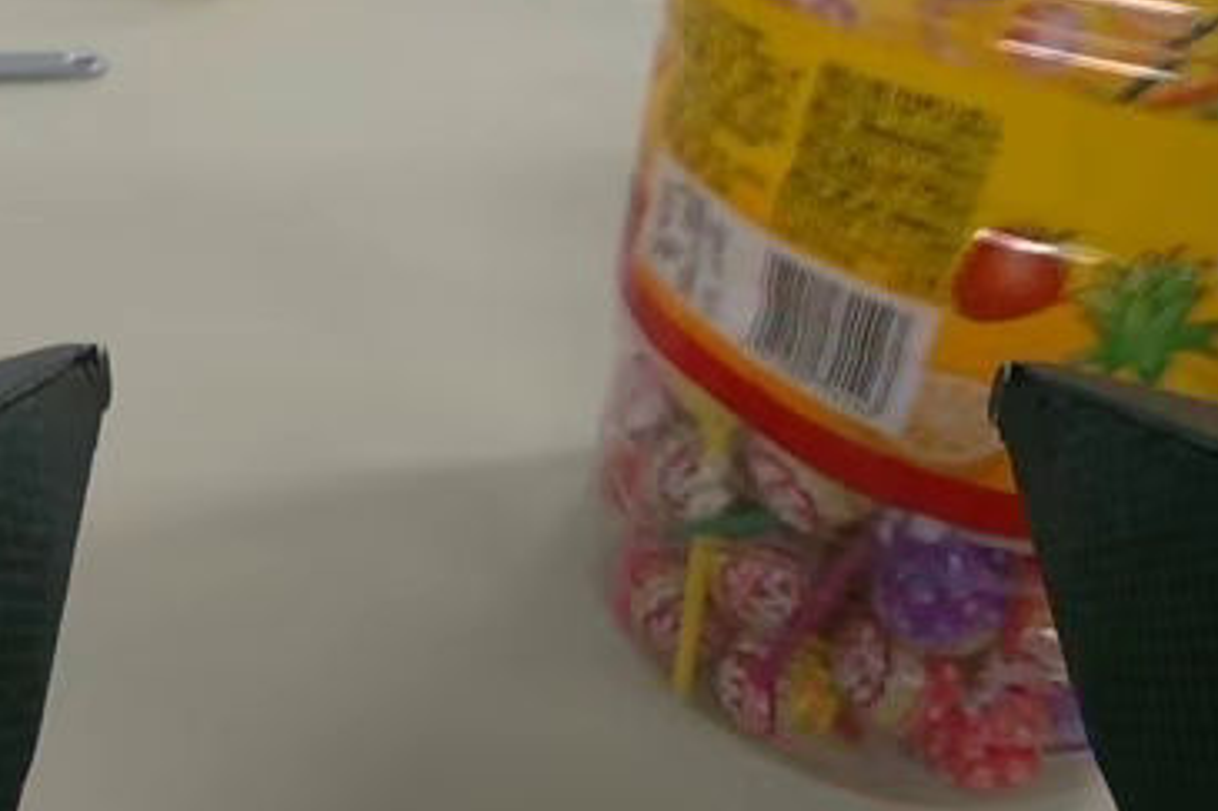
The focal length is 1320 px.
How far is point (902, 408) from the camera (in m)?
0.188
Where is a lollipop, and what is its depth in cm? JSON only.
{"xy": [942, 589], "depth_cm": 20.2}
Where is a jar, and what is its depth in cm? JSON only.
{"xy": [1096, 25], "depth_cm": 16.0}
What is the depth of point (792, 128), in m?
0.185
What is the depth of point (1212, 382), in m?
0.176
